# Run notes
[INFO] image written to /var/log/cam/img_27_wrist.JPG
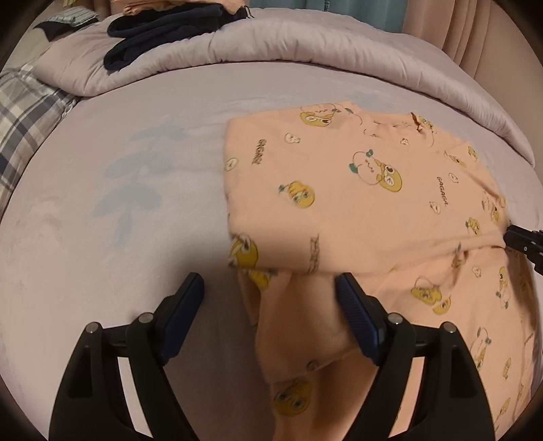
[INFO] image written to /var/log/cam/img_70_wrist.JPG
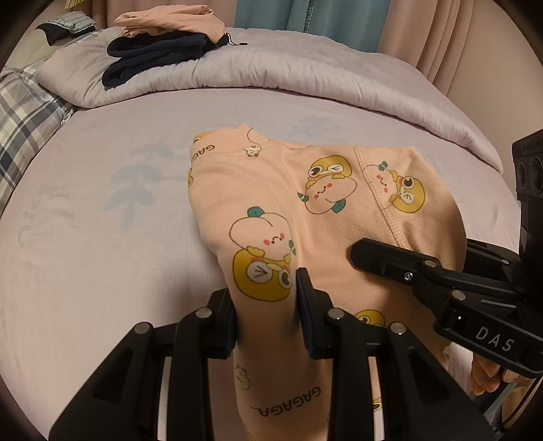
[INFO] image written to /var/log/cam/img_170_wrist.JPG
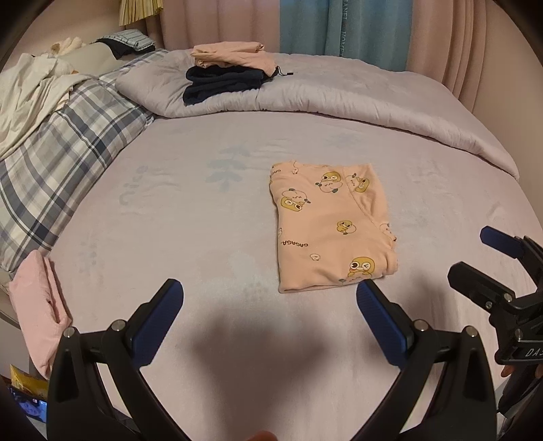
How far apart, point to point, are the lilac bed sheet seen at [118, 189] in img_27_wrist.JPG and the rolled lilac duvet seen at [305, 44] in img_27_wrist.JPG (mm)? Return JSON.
{"result_mm": 316}
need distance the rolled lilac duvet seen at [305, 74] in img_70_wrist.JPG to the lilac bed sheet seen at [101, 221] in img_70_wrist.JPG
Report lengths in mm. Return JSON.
{"result_mm": 384}
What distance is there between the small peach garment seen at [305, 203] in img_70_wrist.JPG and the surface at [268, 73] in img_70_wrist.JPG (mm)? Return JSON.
{"result_mm": 296}
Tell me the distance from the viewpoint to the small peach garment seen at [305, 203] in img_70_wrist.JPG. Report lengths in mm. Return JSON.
{"result_mm": 168}
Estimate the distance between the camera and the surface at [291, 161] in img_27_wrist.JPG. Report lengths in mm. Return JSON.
{"result_mm": 133}
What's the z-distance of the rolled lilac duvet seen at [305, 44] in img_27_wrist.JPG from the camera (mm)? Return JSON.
{"result_mm": 233}
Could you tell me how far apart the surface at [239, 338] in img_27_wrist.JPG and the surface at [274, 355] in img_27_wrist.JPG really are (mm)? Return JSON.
{"result_mm": 21}
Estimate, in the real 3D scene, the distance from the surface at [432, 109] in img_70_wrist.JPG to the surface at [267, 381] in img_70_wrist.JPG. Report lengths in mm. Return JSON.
{"result_mm": 583}
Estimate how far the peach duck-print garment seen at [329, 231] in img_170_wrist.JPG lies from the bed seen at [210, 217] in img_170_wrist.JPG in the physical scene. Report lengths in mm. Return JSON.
{"result_mm": 166}
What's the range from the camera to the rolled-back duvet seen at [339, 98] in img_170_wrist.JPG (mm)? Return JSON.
{"result_mm": 453}
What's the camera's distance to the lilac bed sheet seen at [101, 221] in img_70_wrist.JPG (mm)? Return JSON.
{"result_mm": 152}
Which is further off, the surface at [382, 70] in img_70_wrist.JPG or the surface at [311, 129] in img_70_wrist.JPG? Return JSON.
{"result": "surface at [382, 70] in img_70_wrist.JPG"}
